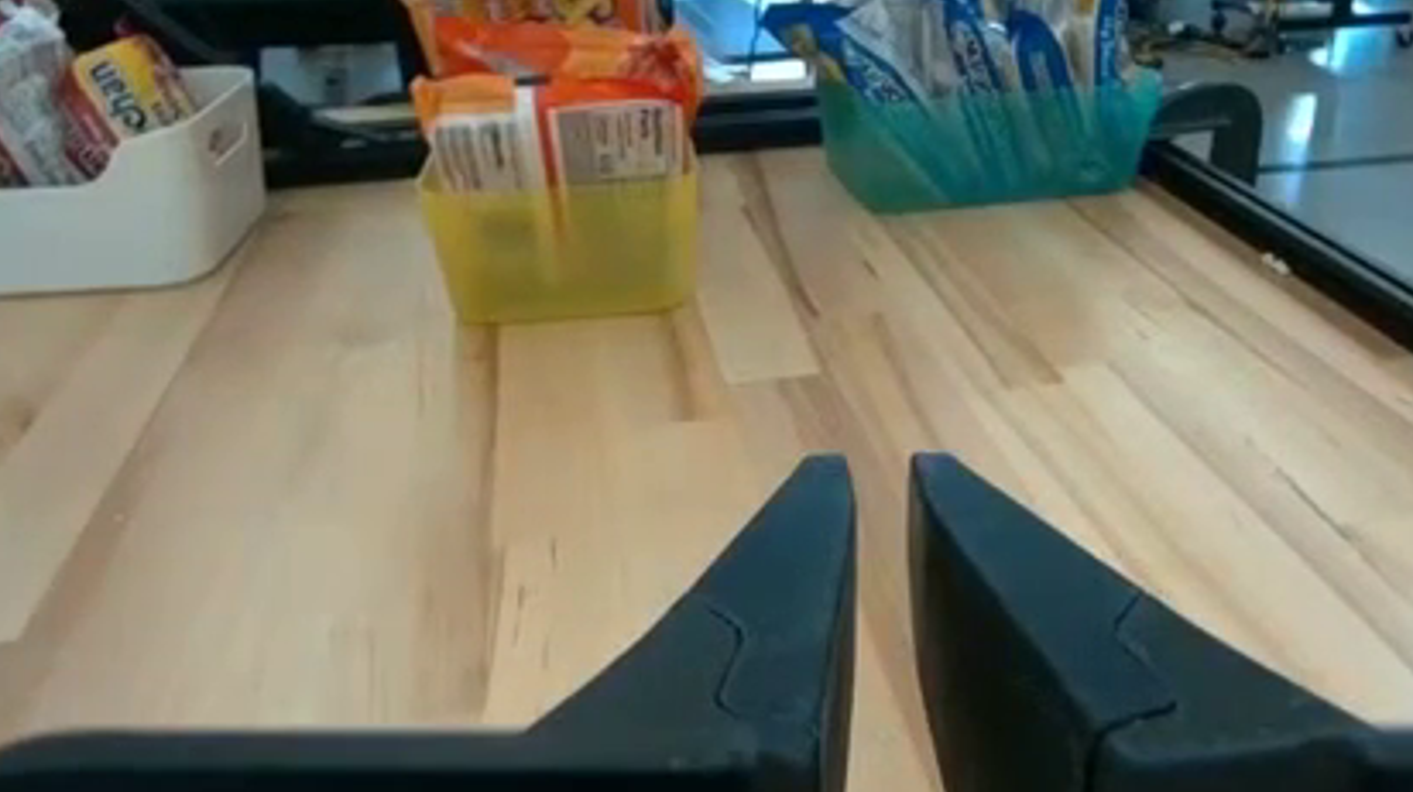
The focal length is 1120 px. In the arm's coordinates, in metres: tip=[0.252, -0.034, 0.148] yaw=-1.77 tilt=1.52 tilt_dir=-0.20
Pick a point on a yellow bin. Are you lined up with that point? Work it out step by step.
Yellow bin: pixel (571, 252)
Spot straight below the gripper: below the picture
Gap right in the picture ≈ -0.108 m
Gap up in the picture ≈ 0.372 m
Picture right, in the arm's axes = (cos(yaw), sin(yaw)) = (cos(-1.77), sin(-1.77)) = (-0.198, -0.980)
Picture up, in the arm's axes = (-sin(yaw), cos(yaw)) = (0.980, -0.198)
Move = gap right × picture right + gap up × picture up = -0.108 × (-0.198, -0.980) + 0.372 × (0.980, -0.198) = (0.386, 0.032) m
New position = tip + move = (0.252, -0.034) + (0.386, 0.032) = (0.638, -0.002) m
Distance to move = √(0.386² + 0.032²) = 0.387 m
Lined up (within 0.02 m)? 0.387 ≥ 0.02, so no
